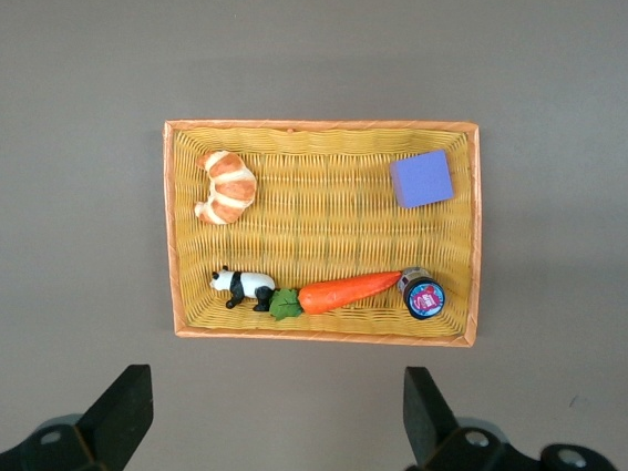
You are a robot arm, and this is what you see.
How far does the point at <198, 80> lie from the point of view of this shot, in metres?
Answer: I'd estimate 0.592 m.
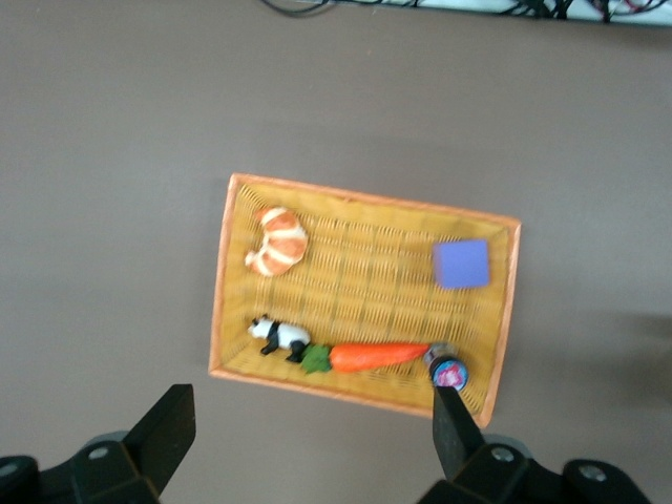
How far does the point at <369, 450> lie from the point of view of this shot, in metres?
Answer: I'd estimate 0.626 m.
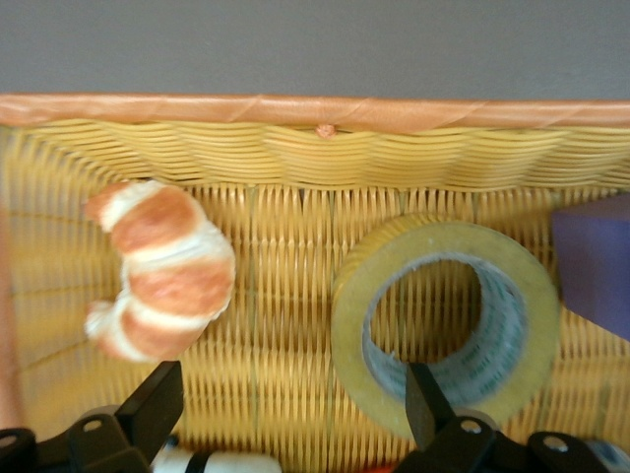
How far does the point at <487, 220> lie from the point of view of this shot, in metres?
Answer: I'd estimate 0.225 m.
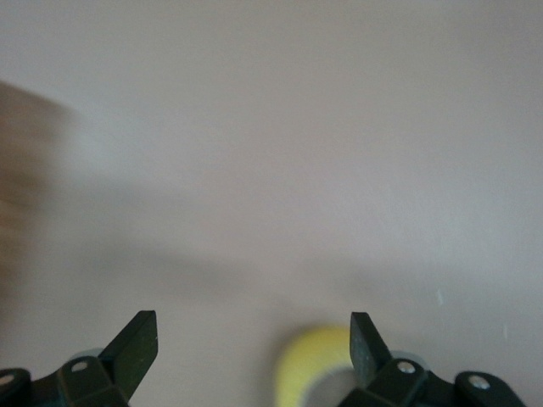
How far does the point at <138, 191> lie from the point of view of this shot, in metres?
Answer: I'd estimate 0.306 m.
